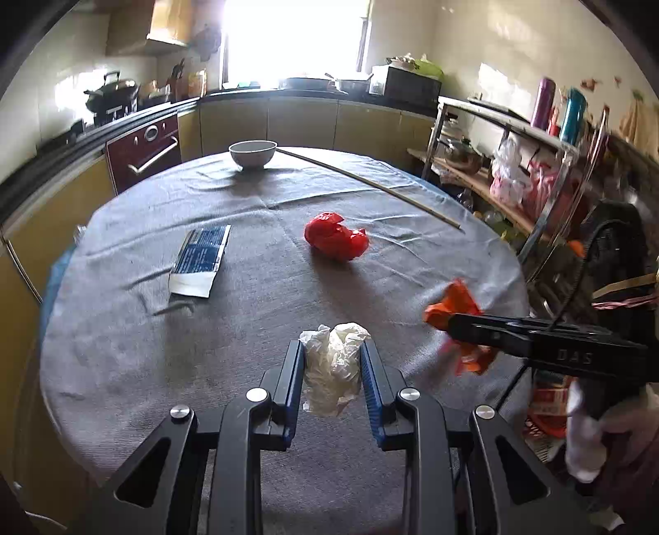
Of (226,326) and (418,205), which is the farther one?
(418,205)

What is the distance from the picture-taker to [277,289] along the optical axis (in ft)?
0.927

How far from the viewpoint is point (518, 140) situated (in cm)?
88.8

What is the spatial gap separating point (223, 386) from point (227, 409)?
0.147m

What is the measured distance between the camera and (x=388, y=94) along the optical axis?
4.433 ft

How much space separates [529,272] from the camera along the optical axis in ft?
1.991

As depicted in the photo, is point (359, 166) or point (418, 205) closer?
point (418, 205)

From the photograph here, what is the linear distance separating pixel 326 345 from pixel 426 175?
117.5 cm

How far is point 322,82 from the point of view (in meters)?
1.250

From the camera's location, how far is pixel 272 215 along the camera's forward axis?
0.396 metres

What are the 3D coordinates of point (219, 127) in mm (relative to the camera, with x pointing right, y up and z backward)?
(-668, 952, -1231)

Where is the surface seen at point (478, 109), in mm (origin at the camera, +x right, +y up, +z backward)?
(543, 630, -635)

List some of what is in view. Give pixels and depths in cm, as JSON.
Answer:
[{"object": "tablecloth", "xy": [264, 313], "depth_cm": 25.6}, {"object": "crumpled tissue wad", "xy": [334, 371], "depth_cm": 11.4}, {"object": "crumpled plastic bag", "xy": [336, 242], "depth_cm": 30.2}, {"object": "flat carton", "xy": [200, 261], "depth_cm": 24.6}]

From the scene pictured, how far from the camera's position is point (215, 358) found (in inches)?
8.33

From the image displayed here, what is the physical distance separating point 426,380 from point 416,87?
192.7cm

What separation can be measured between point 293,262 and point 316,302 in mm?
70

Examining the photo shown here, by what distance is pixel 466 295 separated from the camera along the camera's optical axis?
17.3cm

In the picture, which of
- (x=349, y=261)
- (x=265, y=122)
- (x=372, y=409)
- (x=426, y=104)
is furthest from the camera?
(x=426, y=104)
